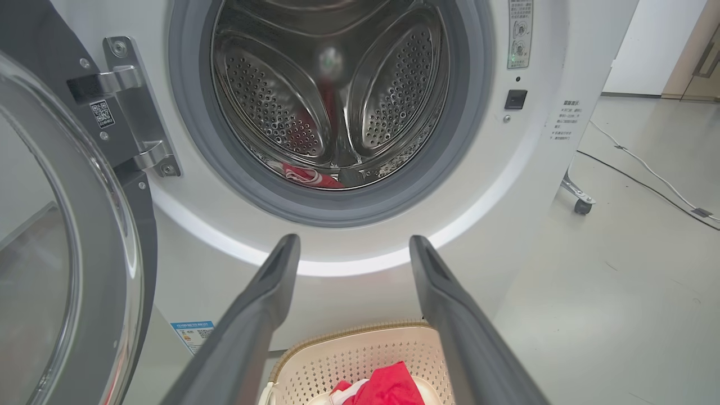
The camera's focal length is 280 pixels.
point (121, 29)-to-point (325, 341) depth gap - 17.4 centimeters.
point (508, 214)-to-point (569, 293) depth gap - 27.4 centimeters.
point (98, 318)-to-point (232, 165) depth gap - 10.8 centimeters.
estimated depth of point (515, 233) - 38.4 centimeters.
3D distance between point (325, 341) and point (98, 318) - 27.3 centimeters.
